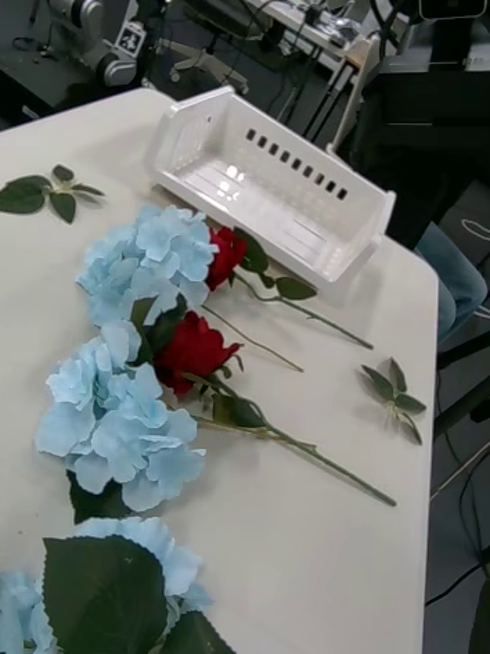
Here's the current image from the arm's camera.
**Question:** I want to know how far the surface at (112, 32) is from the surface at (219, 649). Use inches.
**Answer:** It comes to 91.3 inches.

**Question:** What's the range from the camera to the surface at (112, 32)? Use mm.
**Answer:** I'd say 2148 millimeters.

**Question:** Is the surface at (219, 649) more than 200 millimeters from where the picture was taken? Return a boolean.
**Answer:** True

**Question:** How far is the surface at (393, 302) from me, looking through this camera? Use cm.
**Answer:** The depth is 94.7 centimeters.

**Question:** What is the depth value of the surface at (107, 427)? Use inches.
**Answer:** About 17.0 inches.

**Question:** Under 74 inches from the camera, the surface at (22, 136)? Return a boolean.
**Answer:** True

